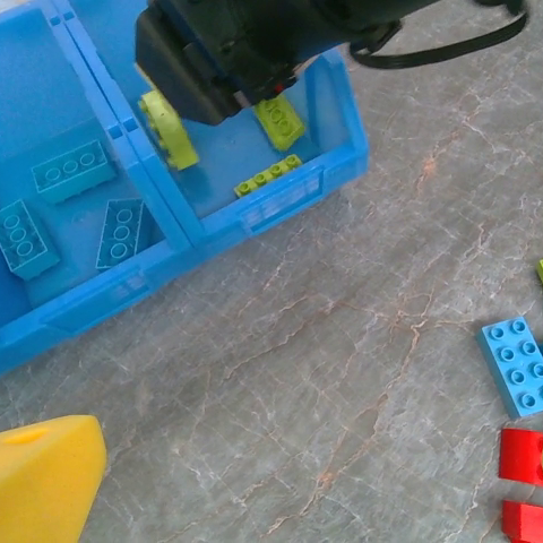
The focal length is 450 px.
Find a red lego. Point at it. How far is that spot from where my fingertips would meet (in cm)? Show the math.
Where the fingertips would meet: pixel (322, 437), depth ≈ 9.4 cm
Red lego: pixel (522, 446), depth ≈ 28.3 cm
Ahead = object depth − fingertip depth = 28.3 − 9.4 = 18.9 cm
Right of the fingertips ≈ 13.0 cm
Down from the fingertips ≈ 7.7 cm
Distance = √(ahead² + right² + down²) = √(18.9² + 13.0² + 7.7²) = 24.2 cm
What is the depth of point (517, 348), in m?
0.307
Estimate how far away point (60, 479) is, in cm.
8.0
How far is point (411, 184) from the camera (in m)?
0.391
